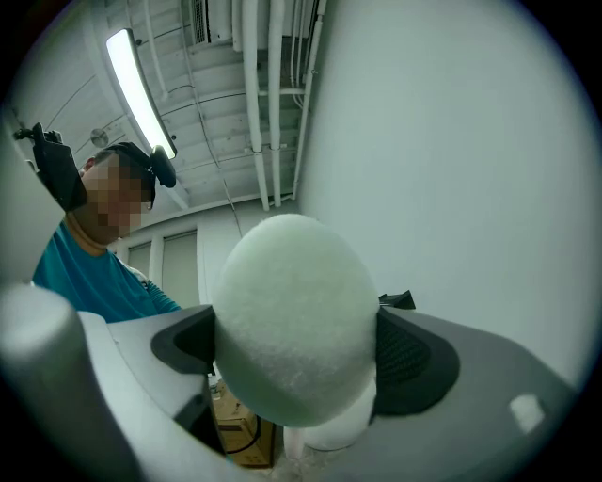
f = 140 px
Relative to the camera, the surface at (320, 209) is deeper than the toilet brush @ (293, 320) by 126.2 centimetres.
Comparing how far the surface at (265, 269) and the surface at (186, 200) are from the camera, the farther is the surface at (186, 200).
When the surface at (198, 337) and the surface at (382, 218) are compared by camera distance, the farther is the surface at (382, 218).
